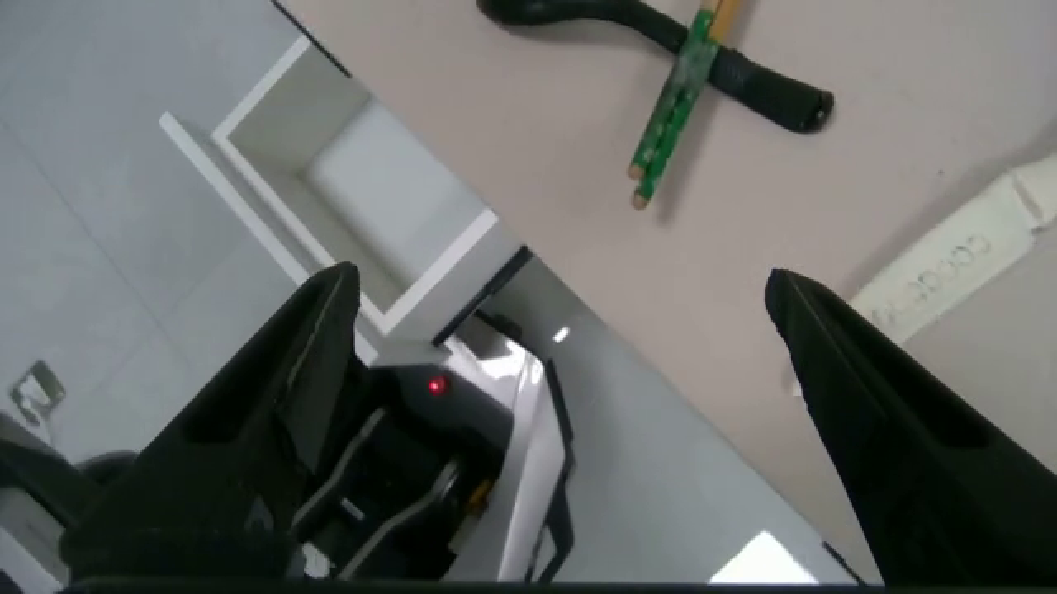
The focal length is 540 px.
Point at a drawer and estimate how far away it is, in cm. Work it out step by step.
Pixel: (372, 207)
Edge pixels: (248, 94), (464, 302)
Apparent size = √((464 − 248)² + (302 − 94)²) = 300 px
Real size ≈ 35.1 cm
Distance from the camera = focal length × real size / apparent size = 540 × 35.1 / 300 = 63.2 cm
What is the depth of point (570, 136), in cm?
24.3
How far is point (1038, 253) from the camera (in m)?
0.20
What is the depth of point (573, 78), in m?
0.25
